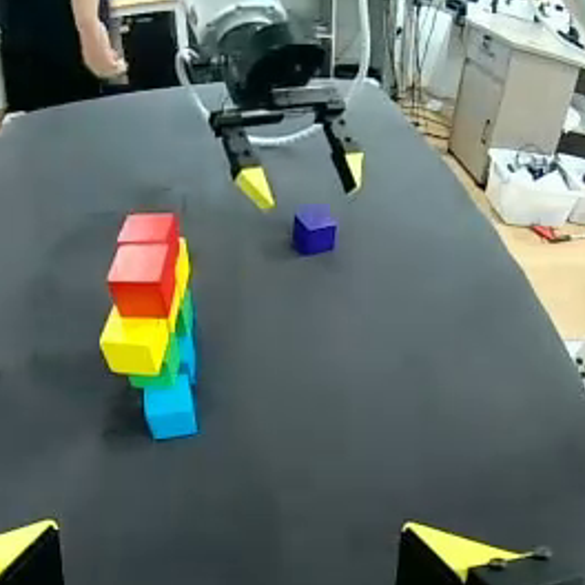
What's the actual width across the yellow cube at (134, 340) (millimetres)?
38
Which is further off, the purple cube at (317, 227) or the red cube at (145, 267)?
purple cube
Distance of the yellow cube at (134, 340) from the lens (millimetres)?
256
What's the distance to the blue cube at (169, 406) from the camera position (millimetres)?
296
